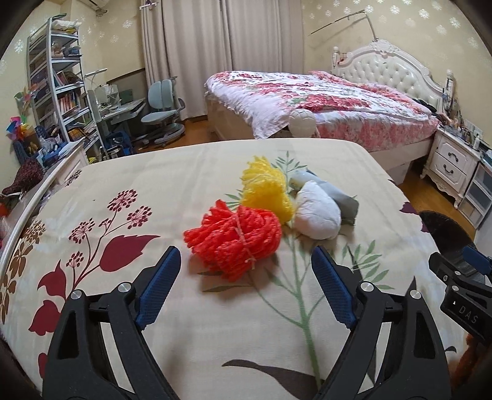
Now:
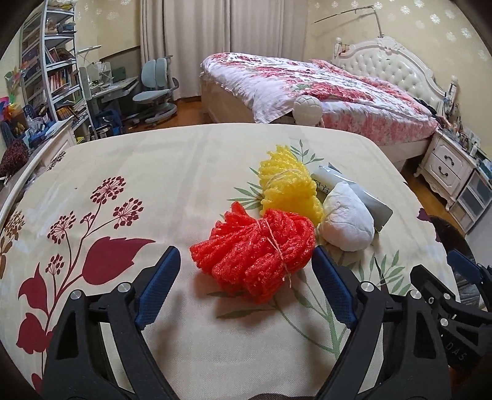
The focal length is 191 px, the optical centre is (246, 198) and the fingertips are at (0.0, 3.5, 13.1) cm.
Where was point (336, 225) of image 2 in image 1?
[303, 216]
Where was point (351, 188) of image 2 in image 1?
[319, 186]
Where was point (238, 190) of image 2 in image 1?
[228, 195]
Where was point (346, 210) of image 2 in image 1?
[311, 203]
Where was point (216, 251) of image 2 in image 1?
[200, 236]
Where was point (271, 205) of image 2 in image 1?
[246, 203]
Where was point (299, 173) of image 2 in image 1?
[269, 176]
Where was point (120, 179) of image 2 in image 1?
[132, 192]
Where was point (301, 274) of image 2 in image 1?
[275, 260]
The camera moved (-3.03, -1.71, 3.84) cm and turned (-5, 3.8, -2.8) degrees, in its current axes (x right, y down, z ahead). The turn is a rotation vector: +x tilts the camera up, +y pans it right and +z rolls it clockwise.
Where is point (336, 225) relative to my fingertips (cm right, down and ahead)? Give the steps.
Same point in image 1: (303, 216)
Lens distortion: too large to triangulate
Depth by eye: about 13.7 cm
Right of the camera: about 7.0 cm
Down from the camera: about 2.1 cm
From the fingertips = (right, down, depth) - fingertips = (7.0, 2.1, 13.7) - (0.0, 3.5, 13.1) = (7.0, -1.4, 0.6) cm
Between the fingers? no
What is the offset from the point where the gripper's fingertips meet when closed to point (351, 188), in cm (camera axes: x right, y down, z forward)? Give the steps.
Same point in image 1: (319, 186)
Lens distortion: too large to triangulate
Depth by eye: about 16.2 cm
Right of the camera: about 10.0 cm
Down from the camera: about -1.0 cm
From the fingertips = (right, down, depth) - fingertips = (10.0, -1.0, 16.2) - (0.0, 3.5, 13.1) = (10.0, -4.5, 3.1) cm
Between the fingers? no
